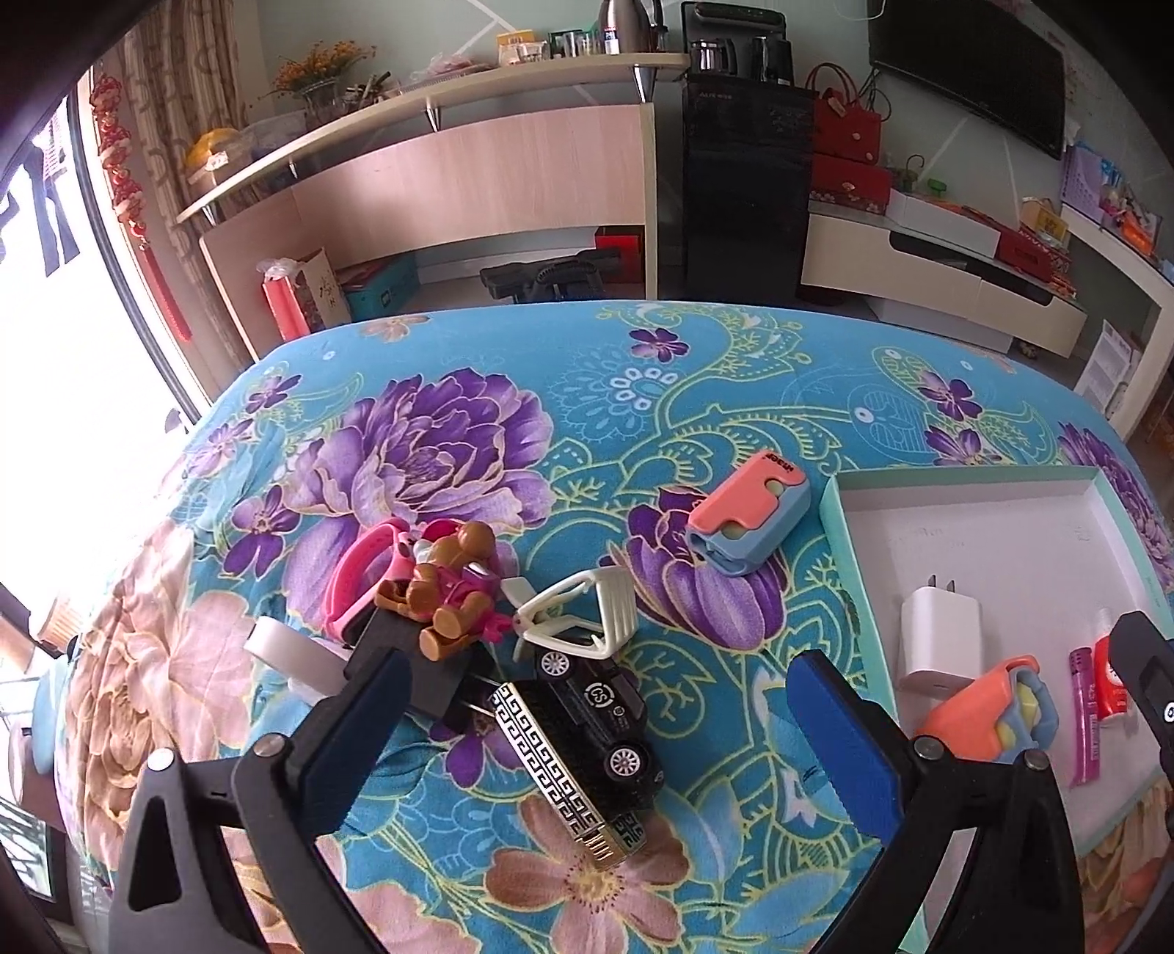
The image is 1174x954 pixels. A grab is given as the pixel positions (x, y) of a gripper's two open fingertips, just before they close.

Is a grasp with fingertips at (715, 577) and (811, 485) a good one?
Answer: No

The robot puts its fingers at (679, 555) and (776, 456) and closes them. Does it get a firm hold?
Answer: Yes

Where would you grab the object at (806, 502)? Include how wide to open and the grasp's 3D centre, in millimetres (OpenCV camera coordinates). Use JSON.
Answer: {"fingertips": [[708, 481], [787, 566]], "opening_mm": 63, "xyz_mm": [76, 2, 219]}

